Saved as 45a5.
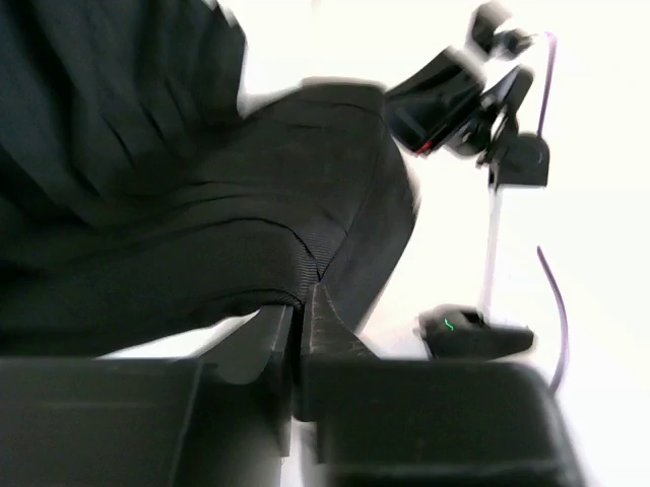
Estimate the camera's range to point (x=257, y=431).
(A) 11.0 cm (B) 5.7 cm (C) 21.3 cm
B

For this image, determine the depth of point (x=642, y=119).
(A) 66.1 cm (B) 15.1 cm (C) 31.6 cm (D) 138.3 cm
A

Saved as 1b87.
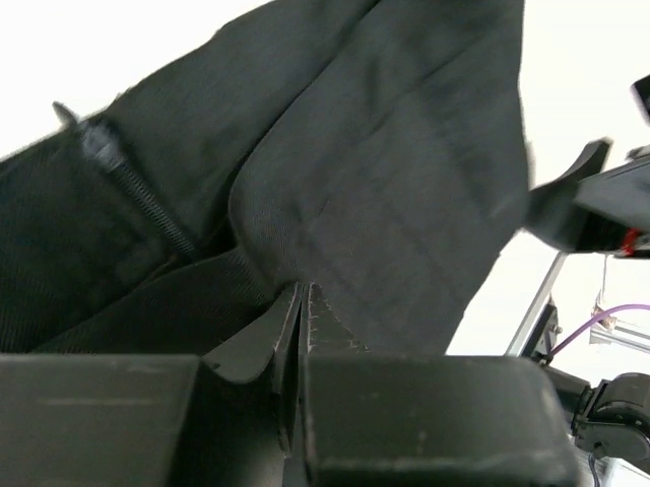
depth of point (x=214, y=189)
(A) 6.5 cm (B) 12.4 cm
B

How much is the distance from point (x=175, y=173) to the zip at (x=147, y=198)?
1.1 cm

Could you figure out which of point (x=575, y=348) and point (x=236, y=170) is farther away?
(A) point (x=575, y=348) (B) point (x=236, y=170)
A

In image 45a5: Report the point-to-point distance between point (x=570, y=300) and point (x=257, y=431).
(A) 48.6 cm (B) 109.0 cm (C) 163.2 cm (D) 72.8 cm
D

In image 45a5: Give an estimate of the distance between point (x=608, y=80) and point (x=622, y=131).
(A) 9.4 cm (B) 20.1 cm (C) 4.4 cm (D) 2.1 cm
A

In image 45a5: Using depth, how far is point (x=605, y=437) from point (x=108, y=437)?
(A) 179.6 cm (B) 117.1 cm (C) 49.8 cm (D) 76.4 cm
D

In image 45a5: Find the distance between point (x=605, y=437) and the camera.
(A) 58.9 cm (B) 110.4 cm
A

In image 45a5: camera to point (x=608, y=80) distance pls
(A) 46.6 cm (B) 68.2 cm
B

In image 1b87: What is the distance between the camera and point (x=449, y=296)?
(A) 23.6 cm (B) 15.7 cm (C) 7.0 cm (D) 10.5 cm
A

